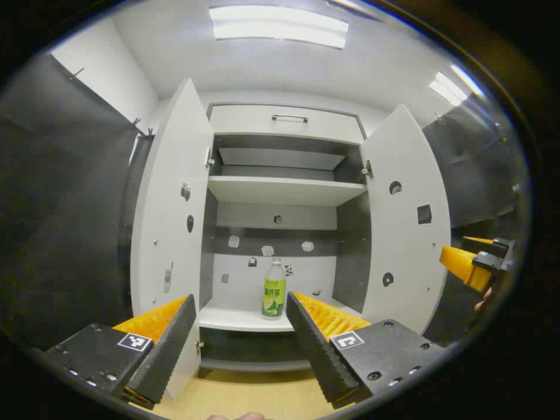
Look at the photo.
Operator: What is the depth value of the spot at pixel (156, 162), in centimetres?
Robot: 18.6
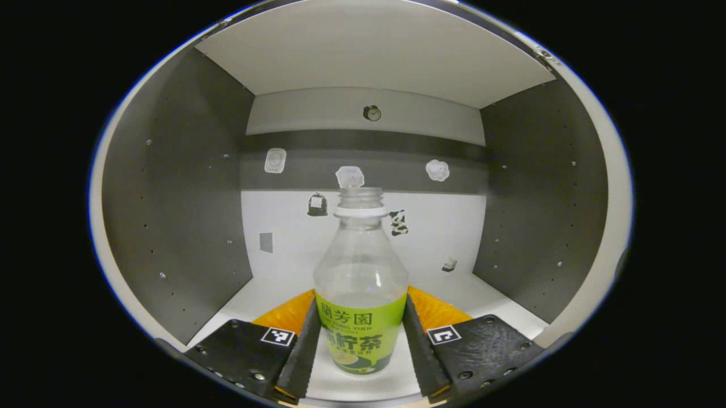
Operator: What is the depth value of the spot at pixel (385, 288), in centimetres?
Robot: 8.8
